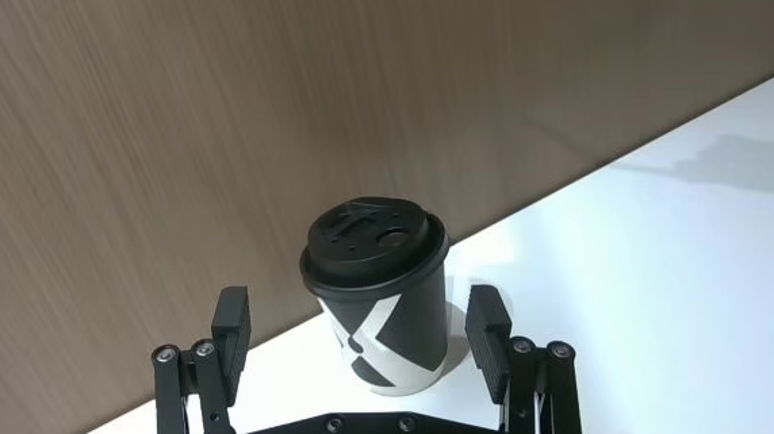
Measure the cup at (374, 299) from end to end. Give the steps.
Physical span ≈ 12.2 cm
Endpoints: (374, 198), (374, 391)
Apparent span = 391 - 198 = 193 px
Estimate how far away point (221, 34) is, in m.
0.343
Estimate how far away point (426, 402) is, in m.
0.326
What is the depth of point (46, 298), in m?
0.344
